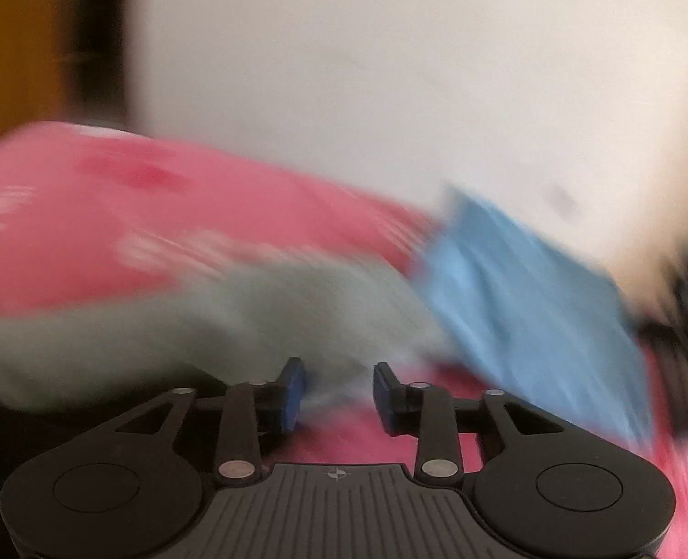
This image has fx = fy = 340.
Could you work out the distance between the spot at (330,78) and the blue garment near (534,309)? Use metres. No need to be exact.
0.99
depth of the spot at (518,446)
Use metres. No need to be exact.
0.07
Relative to the camera, is the spot at (80,187) nearer than the spot at (294,159)? Write 1 for yes and 0 for no.
1
Report the depth difference of the spot at (597,263) with respect to the spot at (52,199). Use metres. No need to be exact.
0.82
Would you say the spot at (110,78) or the blue garment near (534,309) is farther from the camera?
spot at (110,78)
The spot at (330,78) is how far from the camera? Use metres. No need to be exact.
0.98
What's the 3D distance the spot at (80,187) to the spot at (518,446)? Use metres. No need to be exact.
0.48
